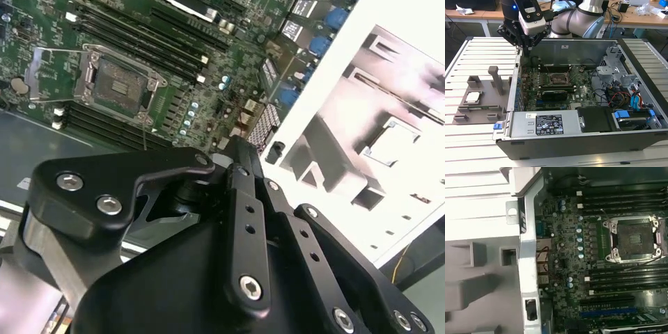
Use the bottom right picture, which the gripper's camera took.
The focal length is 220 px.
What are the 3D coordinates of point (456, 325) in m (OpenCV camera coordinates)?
(-0.167, 0.125, 0.370)

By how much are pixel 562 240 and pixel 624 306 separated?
14.7 centimetres

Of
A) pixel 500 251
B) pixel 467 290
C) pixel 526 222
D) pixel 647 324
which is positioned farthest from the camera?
pixel 500 251

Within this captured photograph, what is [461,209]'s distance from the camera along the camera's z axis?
38.1 cm

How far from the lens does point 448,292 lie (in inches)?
9.14

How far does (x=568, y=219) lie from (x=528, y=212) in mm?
143

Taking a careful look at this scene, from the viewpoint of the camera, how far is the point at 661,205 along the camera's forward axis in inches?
13.93

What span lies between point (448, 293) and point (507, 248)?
0.119 metres

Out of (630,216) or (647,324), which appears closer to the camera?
(647,324)

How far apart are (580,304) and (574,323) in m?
0.204

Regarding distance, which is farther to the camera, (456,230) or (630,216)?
(456,230)

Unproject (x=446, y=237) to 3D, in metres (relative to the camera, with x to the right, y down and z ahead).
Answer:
(-0.188, -0.022, 0.379)

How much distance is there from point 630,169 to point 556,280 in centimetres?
19.8

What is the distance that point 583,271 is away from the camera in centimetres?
35.6

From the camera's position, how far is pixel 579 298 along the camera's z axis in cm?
35.6

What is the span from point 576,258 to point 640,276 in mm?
108

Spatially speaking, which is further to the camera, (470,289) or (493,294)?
(493,294)

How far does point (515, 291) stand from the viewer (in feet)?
1.212

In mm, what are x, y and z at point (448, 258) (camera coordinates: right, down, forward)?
(-182, 14, 373)

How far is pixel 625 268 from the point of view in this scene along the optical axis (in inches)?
13.94

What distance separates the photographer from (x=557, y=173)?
29.1 cm

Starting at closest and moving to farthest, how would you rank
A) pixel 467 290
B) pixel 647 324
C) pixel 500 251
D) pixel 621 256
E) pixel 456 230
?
pixel 467 290 → pixel 647 324 → pixel 500 251 → pixel 621 256 → pixel 456 230

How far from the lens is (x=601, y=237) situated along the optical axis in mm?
357
